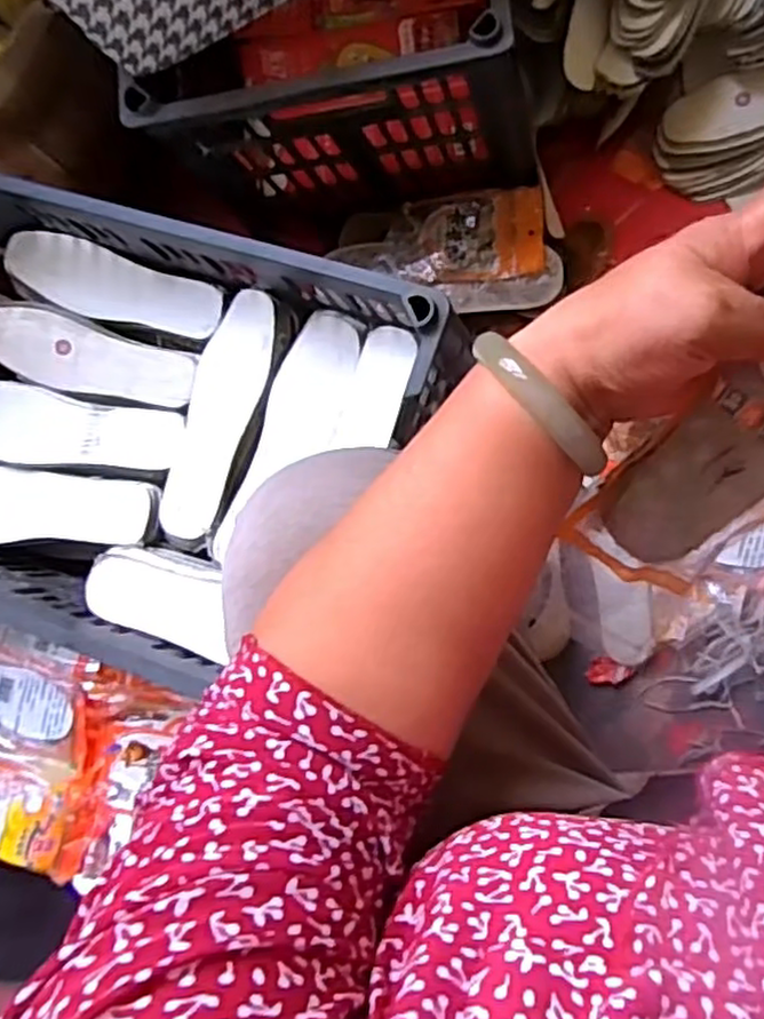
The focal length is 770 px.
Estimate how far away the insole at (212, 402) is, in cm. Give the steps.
Edges: (258, 290), (180, 547)
True size: about 23.7 cm
Size in pixels = sqrt((258 - 180)^2 + (547 - 290)^2) = 269 px
Distance = focal length * true size / size in pixels = 770 * 23.7 / 269 = 67.8 cm
